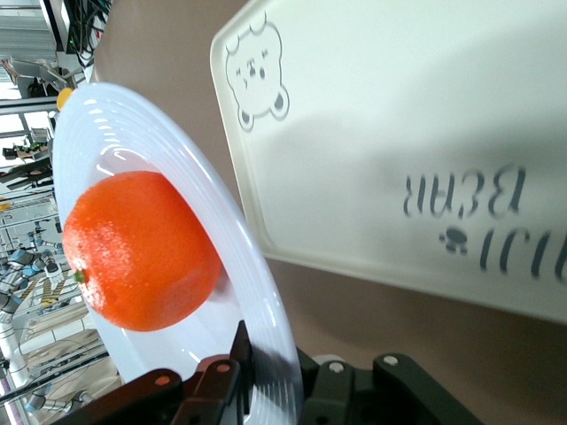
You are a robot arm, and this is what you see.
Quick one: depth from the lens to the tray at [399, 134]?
approx. 247 millimeters
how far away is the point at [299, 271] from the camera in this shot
approx. 407 millimeters
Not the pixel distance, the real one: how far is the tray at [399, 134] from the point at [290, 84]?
approx. 130 millimeters
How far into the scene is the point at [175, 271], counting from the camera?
approx. 153 millimeters
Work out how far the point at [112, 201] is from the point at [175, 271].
approx. 42 millimeters
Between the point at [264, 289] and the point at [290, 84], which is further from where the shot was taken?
the point at [290, 84]
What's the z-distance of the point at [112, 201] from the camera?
approx. 153 millimeters
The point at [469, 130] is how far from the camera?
approx. 207 millimeters
